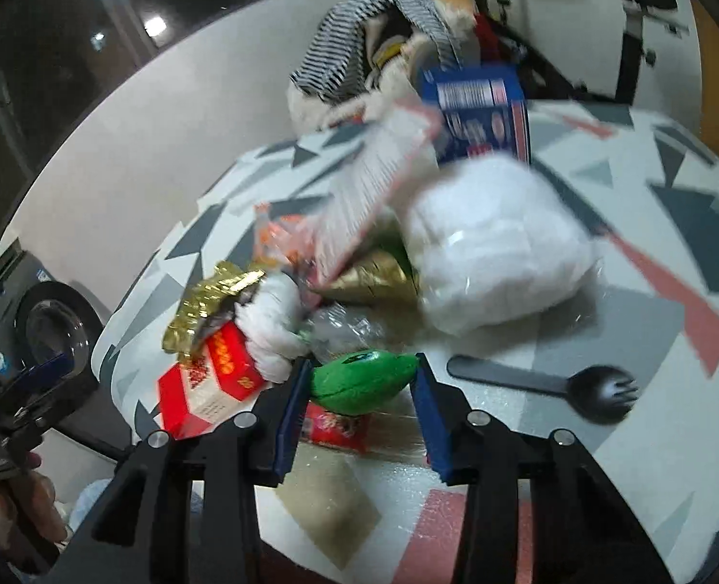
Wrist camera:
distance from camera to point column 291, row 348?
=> 0.161 metres
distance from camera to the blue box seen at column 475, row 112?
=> 0.176 metres
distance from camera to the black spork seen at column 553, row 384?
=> 0.119 metres
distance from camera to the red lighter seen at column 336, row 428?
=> 0.138 metres
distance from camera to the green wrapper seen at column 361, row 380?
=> 0.101 metres
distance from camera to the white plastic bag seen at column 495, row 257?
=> 0.120 metres
